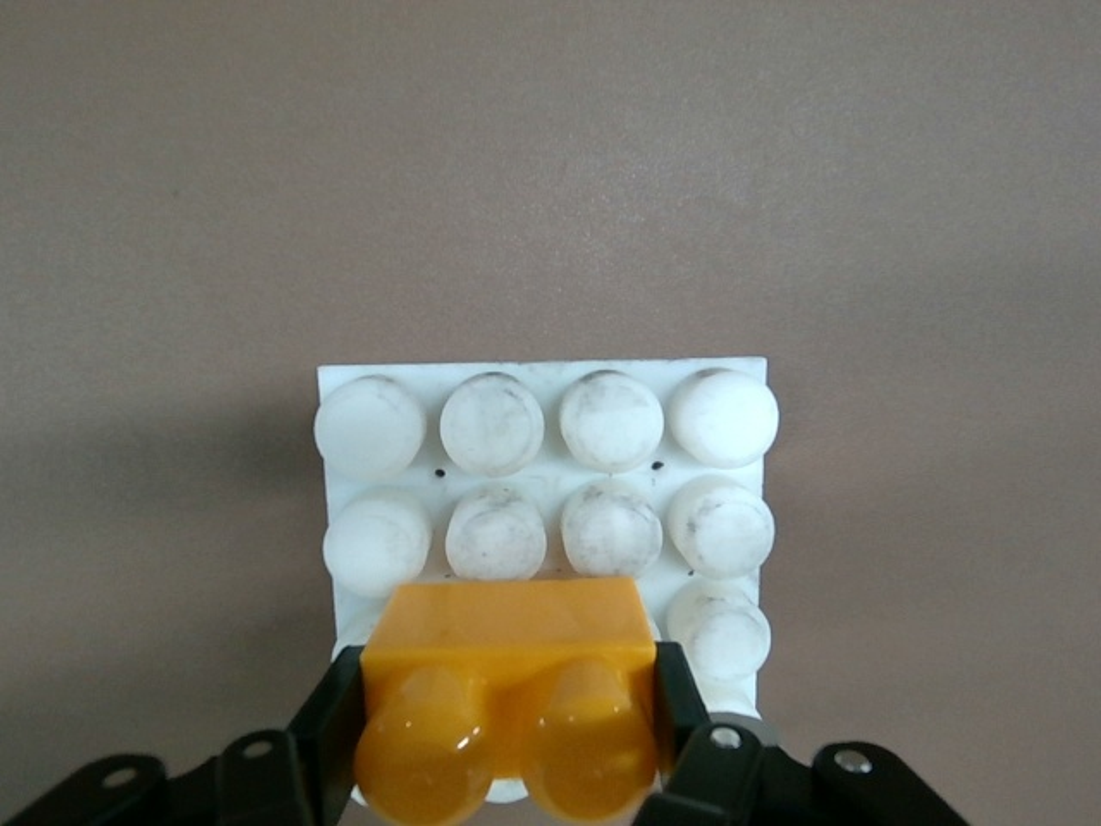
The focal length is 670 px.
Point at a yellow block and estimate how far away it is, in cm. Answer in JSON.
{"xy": [491, 678], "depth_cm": 13.8}
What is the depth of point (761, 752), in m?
0.11
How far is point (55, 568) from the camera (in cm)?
19.0
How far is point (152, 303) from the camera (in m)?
0.18
